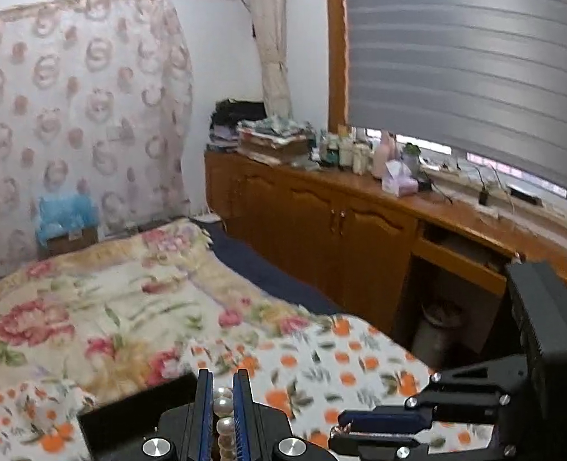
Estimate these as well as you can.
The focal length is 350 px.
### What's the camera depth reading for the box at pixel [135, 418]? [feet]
0.9 feet.

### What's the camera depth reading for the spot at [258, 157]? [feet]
6.4 feet.

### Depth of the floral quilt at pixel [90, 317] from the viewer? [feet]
2.9 feet.

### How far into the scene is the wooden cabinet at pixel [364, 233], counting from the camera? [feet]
4.9 feet.

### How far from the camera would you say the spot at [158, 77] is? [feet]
6.2 feet.

